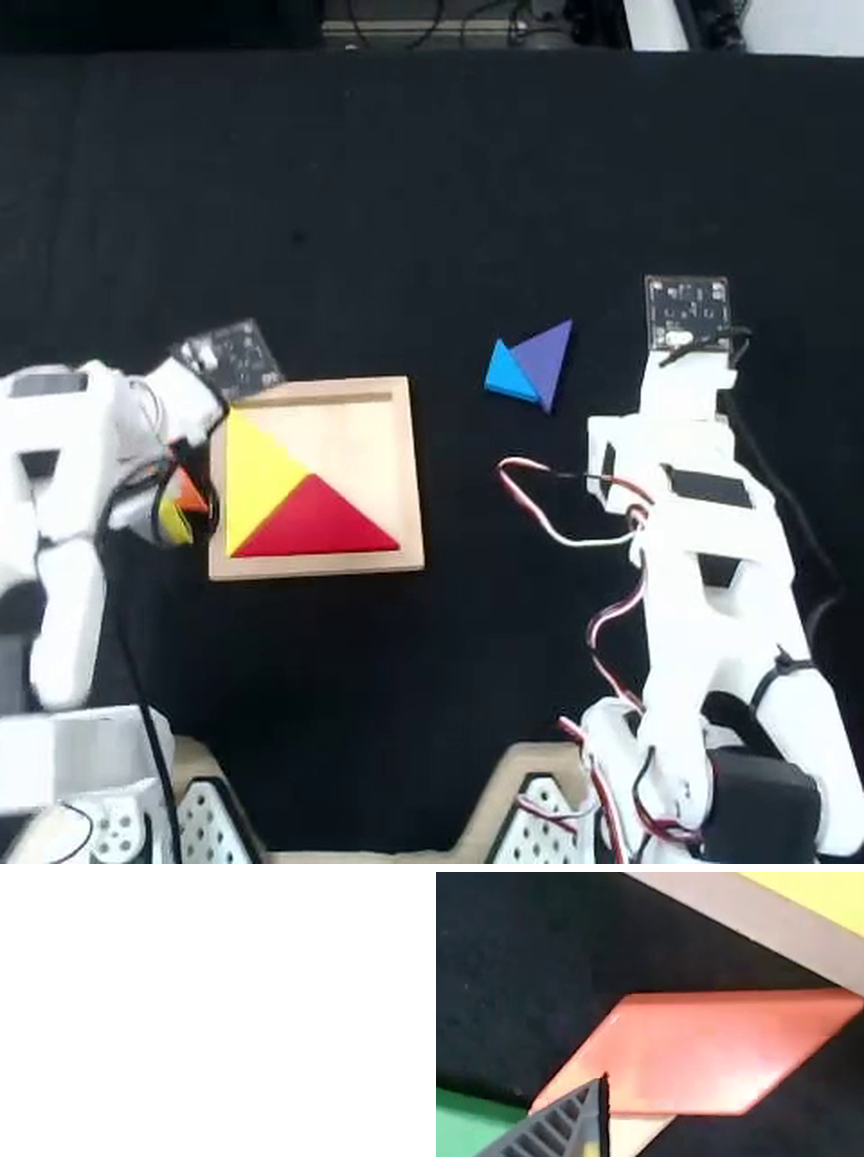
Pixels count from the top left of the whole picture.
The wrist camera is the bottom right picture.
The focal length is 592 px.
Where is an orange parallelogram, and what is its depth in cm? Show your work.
Pixel: (712, 1047)
Endpoints: (697, 993), (700, 1114)
Size in pixels = √((700 - 697)² + (1114 - 993)²) = 121 px
True size ≈ 2.7 cm
Distance = focal length · true size / size in pixels = 592 · 2.7 / 121 = 13.2 cm
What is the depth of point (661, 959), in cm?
12.2
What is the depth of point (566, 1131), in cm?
11.1
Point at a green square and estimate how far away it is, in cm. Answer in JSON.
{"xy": [444, 1135], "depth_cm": 14.3}
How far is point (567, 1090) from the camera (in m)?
0.14
